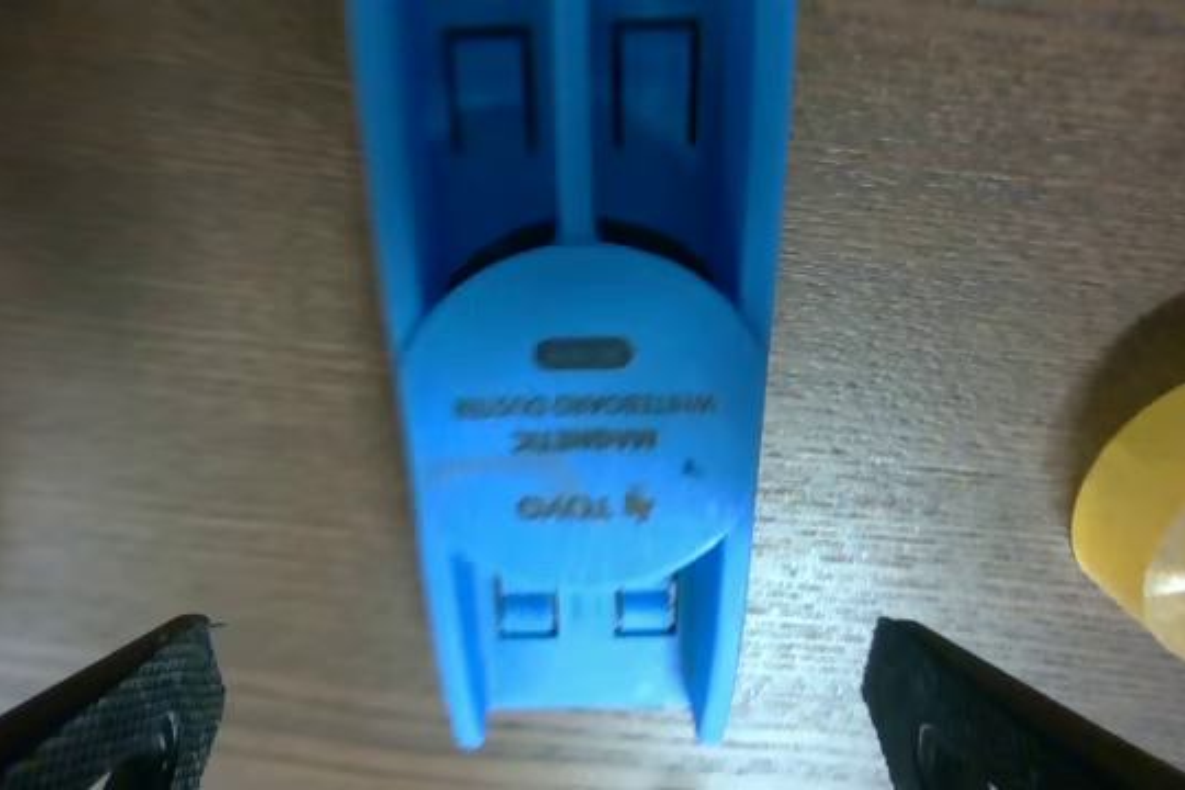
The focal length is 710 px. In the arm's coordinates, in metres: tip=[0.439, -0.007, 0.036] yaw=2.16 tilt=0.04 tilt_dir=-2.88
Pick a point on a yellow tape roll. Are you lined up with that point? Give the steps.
Yellow tape roll: at (1181, 516)
Where the gripper would land: (547, 574)
Offset right in the image ≈ 0.104 m
Offset up in the image ≈ 0.006 m
Image right, in the arm's axes = (cos(yaw), sin(yaw)) = (cos(2.16), sin(2.16)) = (-0.556, 0.831)
Image up, in the arm's axes = (-sin(yaw), cos(yaw)) = (-0.831, -0.556)
Move = offset right * image right + offset up * image up = 0.104 * (-0.556, 0.831) + 0.006 * (-0.831, -0.556) = (-0.063, 0.083) m
Target = tip + move = (0.439, -0.007) + (-0.063, 0.083) = (0.376, 0.076) m
Length of the move = sqrt((-0.063)^2 + 0.083^2) = 0.104 m
Lined up (within 0.02 m)? 0.104 >= 0.02, so no
